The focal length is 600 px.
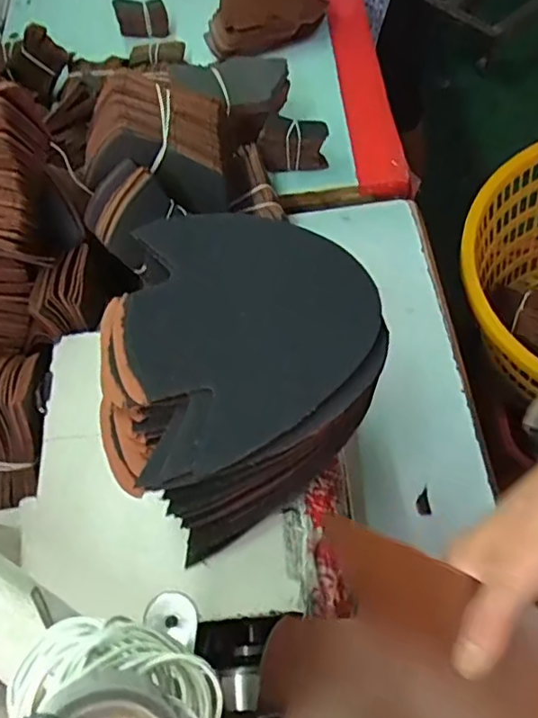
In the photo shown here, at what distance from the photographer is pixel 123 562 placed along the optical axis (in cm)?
39.8

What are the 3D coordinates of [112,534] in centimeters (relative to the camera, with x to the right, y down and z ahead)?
(-10.6, 11.9, 40.8)

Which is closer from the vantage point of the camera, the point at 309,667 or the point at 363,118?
the point at 309,667

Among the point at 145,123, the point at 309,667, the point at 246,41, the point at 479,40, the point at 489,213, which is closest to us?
the point at 309,667

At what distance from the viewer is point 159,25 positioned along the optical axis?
84.1 cm

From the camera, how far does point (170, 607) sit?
0.382 metres

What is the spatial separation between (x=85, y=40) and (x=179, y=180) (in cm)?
47.7

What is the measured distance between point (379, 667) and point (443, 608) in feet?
0.163

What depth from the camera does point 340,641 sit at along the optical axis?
346 mm

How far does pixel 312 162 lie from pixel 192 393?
1.337 ft

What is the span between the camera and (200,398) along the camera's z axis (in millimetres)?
395

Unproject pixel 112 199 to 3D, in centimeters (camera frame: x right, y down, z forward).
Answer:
(-13.8, -14.1, 52.9)

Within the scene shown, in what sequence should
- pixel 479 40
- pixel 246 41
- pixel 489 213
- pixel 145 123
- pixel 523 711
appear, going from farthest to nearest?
pixel 479 40, pixel 489 213, pixel 246 41, pixel 145 123, pixel 523 711

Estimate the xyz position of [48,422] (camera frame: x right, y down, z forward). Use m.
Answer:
(-0.166, 0.048, 0.452)

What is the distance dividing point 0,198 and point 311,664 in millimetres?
380

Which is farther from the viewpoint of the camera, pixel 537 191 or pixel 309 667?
pixel 537 191

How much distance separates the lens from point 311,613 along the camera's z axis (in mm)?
374

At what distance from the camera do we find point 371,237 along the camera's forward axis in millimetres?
680

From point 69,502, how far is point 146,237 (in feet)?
0.663

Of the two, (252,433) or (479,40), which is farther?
(479,40)

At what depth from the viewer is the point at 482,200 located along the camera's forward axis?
0.870 m

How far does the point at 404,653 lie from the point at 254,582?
10.0 centimetres

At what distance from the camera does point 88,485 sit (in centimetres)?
42.5
